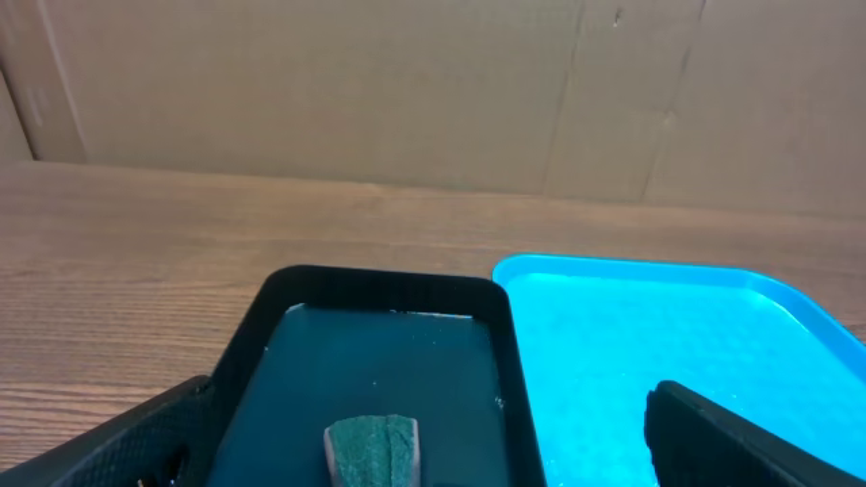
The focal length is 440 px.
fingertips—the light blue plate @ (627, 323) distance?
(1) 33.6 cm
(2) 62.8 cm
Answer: (1) 33.6 cm
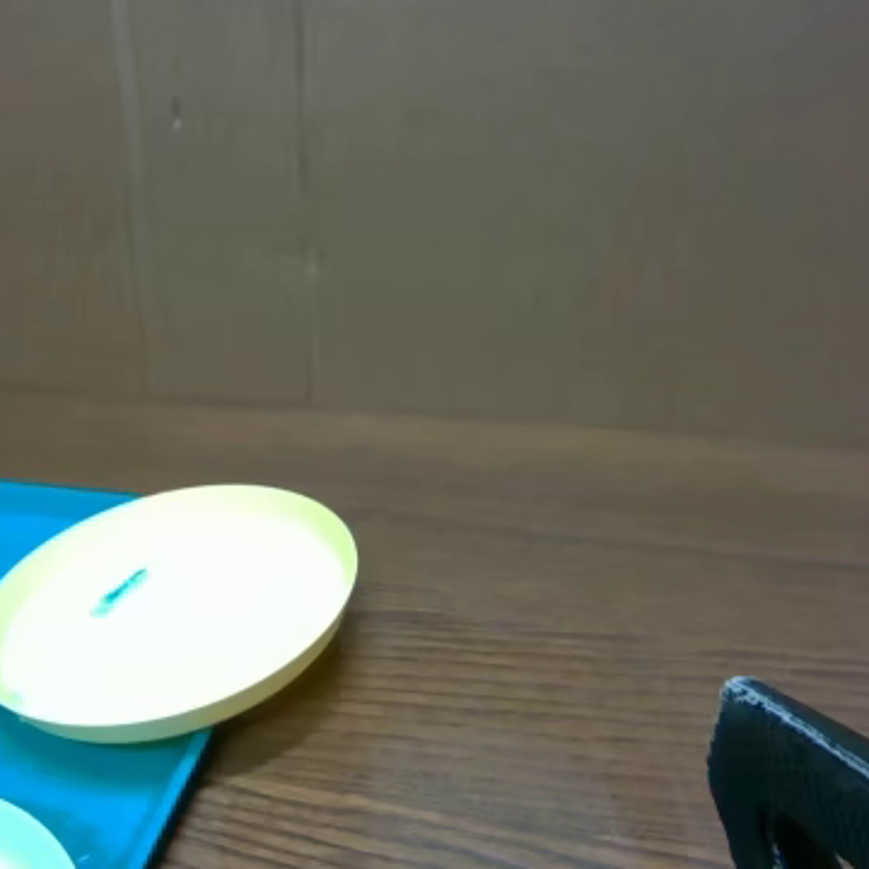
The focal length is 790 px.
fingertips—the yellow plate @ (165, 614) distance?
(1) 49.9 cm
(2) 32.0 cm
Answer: (2) 32.0 cm
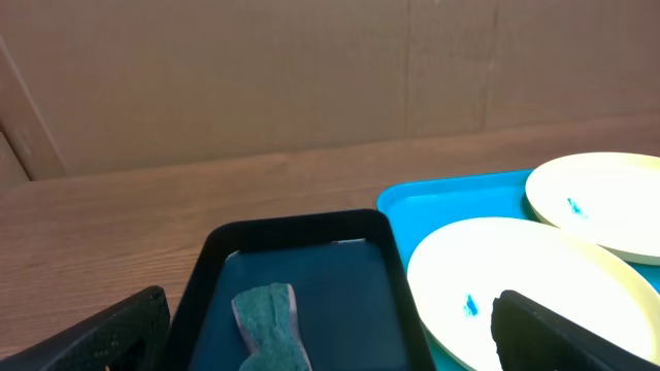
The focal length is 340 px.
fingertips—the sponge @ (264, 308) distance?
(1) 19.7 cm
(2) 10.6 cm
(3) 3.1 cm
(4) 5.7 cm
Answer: (1) 19.7 cm
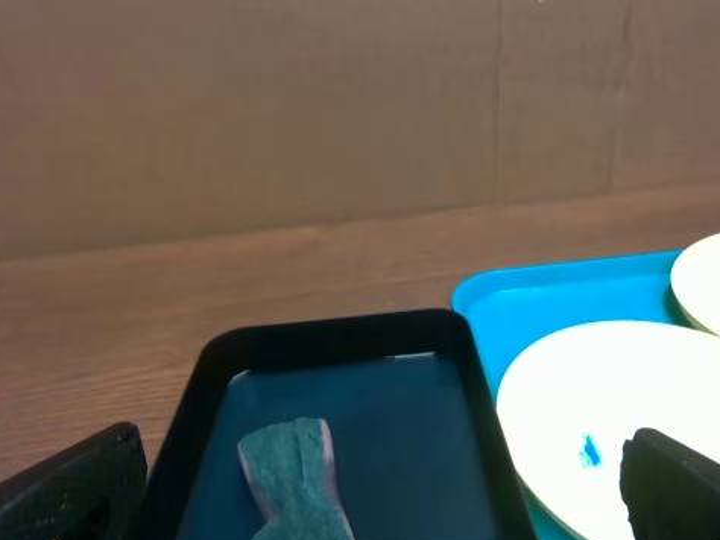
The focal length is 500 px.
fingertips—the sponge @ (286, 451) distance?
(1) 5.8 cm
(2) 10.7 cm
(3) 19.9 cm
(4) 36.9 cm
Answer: (3) 19.9 cm
